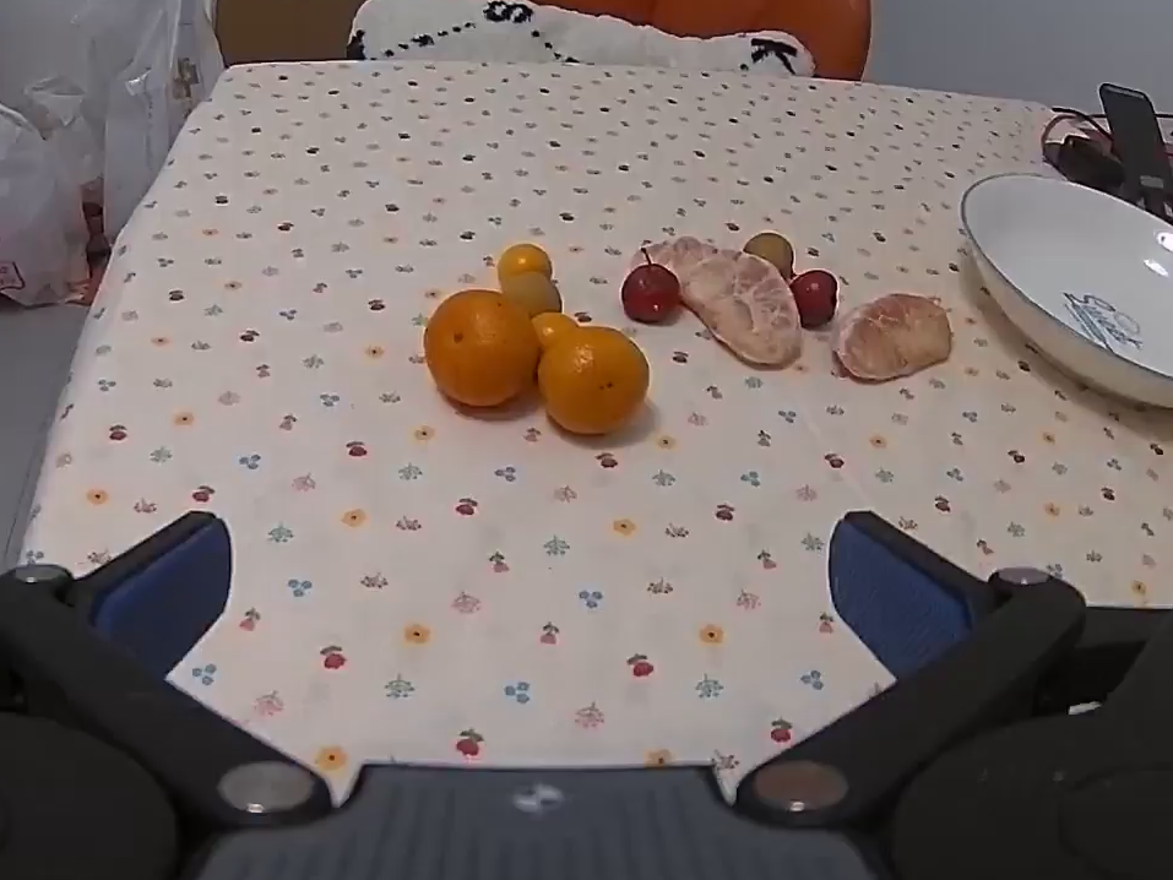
Q: If I poke the white plate near (x=1113, y=294) on its right side, will it slide toward the centre of the photo?
A: yes
Q: To slide the white plate near (x=1113, y=294) to the horizontal centre of the photo, which way should it move, left or right?
A: left
